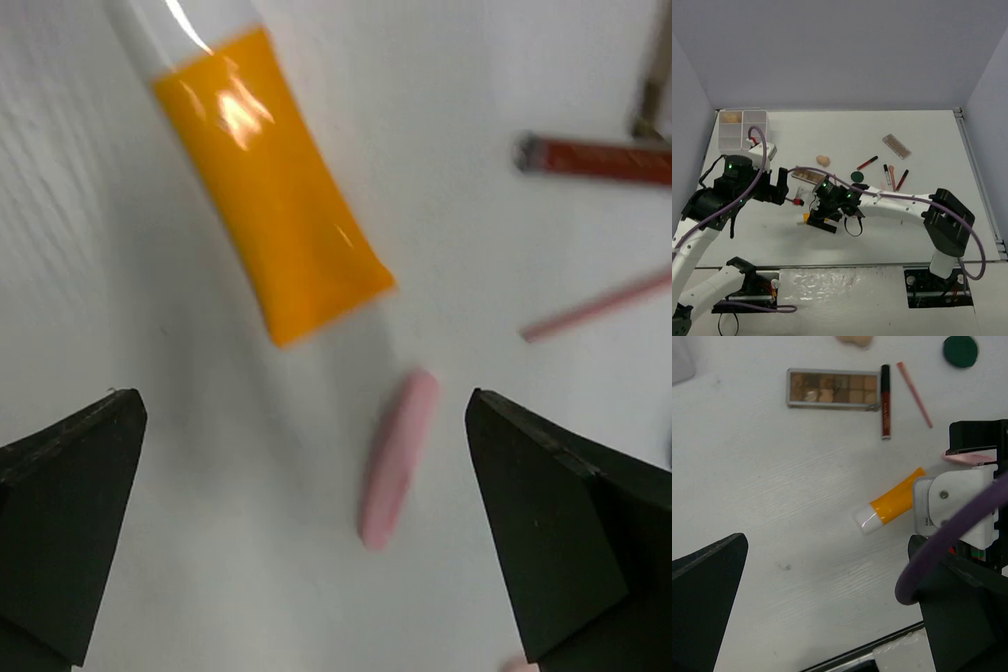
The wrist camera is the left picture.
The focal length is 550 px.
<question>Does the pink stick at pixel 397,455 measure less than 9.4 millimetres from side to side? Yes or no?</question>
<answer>No.</answer>
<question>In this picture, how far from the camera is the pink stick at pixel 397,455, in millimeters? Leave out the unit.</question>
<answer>216</answer>
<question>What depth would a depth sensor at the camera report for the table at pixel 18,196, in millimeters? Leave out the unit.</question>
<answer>165</answer>
